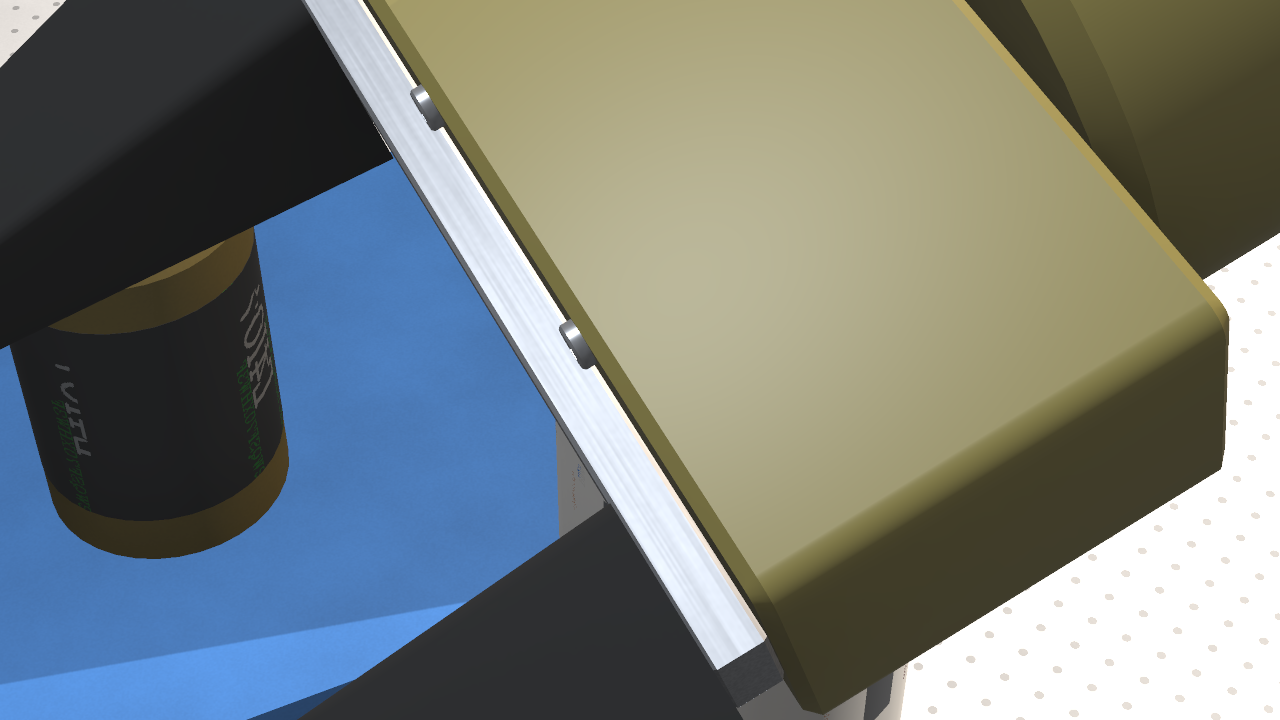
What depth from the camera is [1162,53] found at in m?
0.199

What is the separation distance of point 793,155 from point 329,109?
0.062 metres

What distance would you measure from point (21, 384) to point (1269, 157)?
40.7 centimetres

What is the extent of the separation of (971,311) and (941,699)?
369 millimetres

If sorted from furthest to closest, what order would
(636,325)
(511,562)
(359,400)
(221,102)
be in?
(359,400), (511,562), (221,102), (636,325)

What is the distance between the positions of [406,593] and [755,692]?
1.203 feet

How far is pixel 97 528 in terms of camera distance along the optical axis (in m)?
0.570

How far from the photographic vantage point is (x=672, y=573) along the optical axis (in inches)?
8.05

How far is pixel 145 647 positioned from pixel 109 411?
2.47 inches

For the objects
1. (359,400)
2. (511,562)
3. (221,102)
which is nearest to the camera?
(221,102)

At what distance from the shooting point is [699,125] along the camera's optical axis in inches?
8.41

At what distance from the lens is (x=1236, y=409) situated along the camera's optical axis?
626 mm

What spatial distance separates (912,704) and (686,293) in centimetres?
36.4

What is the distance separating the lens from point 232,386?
548 mm

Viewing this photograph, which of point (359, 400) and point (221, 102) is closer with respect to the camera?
point (221, 102)

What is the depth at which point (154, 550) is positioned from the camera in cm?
57.2

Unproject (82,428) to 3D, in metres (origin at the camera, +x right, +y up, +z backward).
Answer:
(-0.138, -0.017, -0.542)

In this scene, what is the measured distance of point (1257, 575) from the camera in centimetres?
58.2

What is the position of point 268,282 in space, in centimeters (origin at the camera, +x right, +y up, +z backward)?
(-11.1, 2.3, -65.2)

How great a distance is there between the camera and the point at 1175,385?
0.196 m

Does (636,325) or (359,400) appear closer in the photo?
(636,325)

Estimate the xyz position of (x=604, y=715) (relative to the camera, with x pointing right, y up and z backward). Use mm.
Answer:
(-3, -31, -191)
